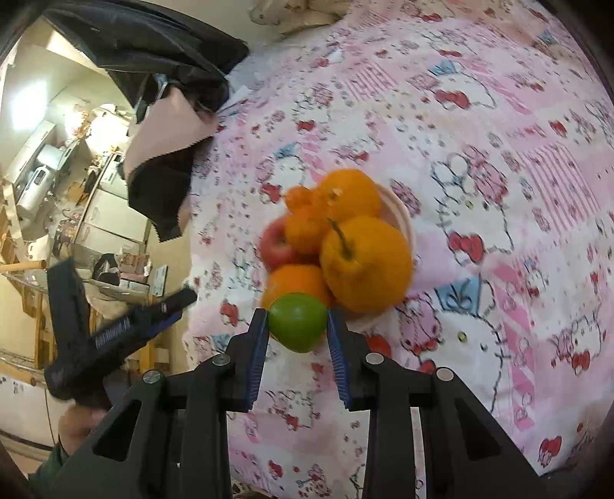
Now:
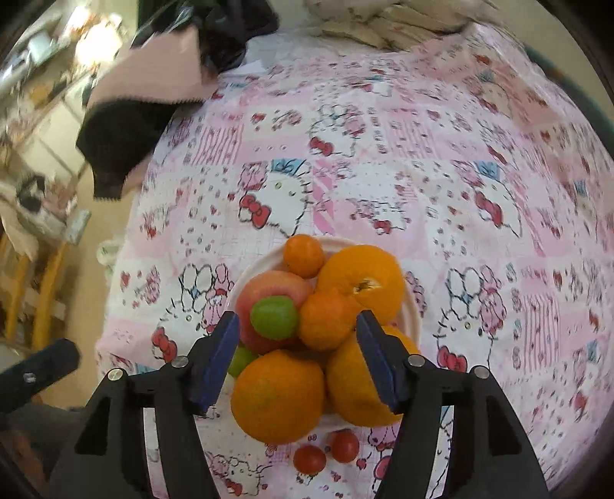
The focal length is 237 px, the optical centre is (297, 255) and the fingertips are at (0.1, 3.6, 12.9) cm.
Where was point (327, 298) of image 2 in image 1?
[298, 215]
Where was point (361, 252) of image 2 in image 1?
[332, 177]
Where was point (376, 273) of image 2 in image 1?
[338, 184]
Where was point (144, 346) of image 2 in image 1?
[216, 319]
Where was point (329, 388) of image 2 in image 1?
[326, 281]
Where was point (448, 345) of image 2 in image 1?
[457, 230]
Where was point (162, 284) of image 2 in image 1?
[222, 271]
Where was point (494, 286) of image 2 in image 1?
[482, 159]
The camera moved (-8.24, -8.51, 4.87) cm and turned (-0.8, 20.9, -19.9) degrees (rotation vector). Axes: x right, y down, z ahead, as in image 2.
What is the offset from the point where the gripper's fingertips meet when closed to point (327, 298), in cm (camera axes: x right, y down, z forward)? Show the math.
Match in image 1: (298, 215)
Lens distortion: small
Without the rotation = (298, 215) rotated by (0.8, -20.9, 19.9) degrees = (225, 197)
Shift in x = 225 - 327 = -102 px
Pixels from centre = 225 - 297 = -72 px
Depth = (focal length * move right - pixels from centre * move ahead) / shift = (237 * (-8.24) - (-72) * 4.87) / (-102) = (-1952.88 - (-350.64)) / (-102) = -1602.24 / (-102) = 15.7 cm
Right of the camera = (x - centre x) * depth / focal length = (327 - 297) * 15.7 / 237 = 2.0 cm
Down from the camera = (y - centre y) * depth / focal length = (298 - 255) * 15.7 / 237 = 2.8 cm
From the fingertips = (right, down, depth) - fingertips = (2.0, 2.8, 15.7) - (0.1, 3.6, 12.9) = (1.9, -0.8, 2.8) cm
Between the fingers? no
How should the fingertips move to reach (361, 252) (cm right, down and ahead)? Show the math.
Match in image 1: (332, 177)
Lens distortion: small
Without the rotation = (332, 177) rotated by (0.8, -20.9, 19.9) degrees = (272, 176)
Shift in x = 272 - 361 = -89 px
Pixels from centre = 272 - 297 = -25 px
Depth = (focal length * move right - pixels from centre * move ahead) / shift = (237 * (-8.24) - (-25) * 4.87) / (-89) = (-1952.88 - (-121.75)) / (-89) = -1831.13 / (-89) = 20.6 cm
Right of the camera = (x - centre x) * depth / focal length = (361 - 297) * 20.6 / 237 = 5.6 cm
Down from the camera = (y - centre y) * depth / focal length = (252 - 255) * 20.6 / 237 = -0.3 cm
From the fingertips = (right, down, depth) - fingertips = (5.6, -0.3, 20.6) - (0.1, 3.6, 12.9) = (5.5, -3.9, 7.7) cm
Between the fingers? no
